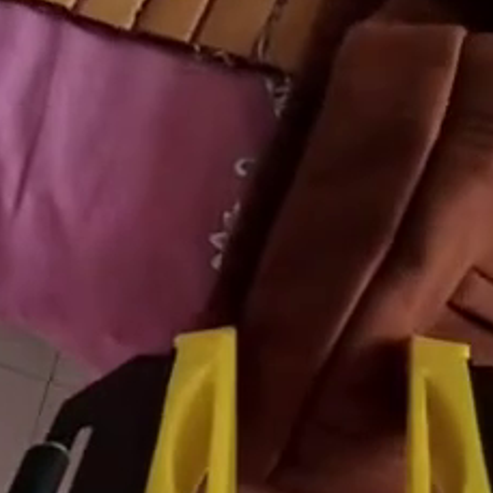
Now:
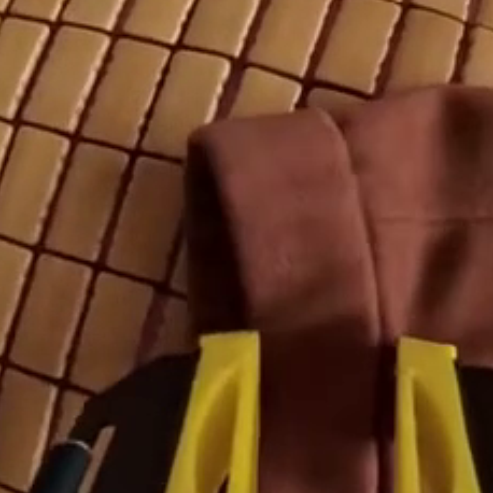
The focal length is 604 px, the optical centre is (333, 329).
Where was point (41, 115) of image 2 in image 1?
out of view
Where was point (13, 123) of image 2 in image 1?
out of view
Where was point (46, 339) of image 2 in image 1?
out of view
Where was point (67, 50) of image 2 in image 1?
out of view
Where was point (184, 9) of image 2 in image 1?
out of view
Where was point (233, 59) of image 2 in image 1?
out of view
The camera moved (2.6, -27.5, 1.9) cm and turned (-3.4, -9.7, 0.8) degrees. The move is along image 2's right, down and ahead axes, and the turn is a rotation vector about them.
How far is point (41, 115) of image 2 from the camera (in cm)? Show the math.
Same point in image 1: out of view, so can't triangulate
Depth ≈ 22.5 cm
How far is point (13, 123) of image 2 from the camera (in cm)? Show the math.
Same point in image 1: out of view, so can't triangulate
Depth ≈ 22.6 cm
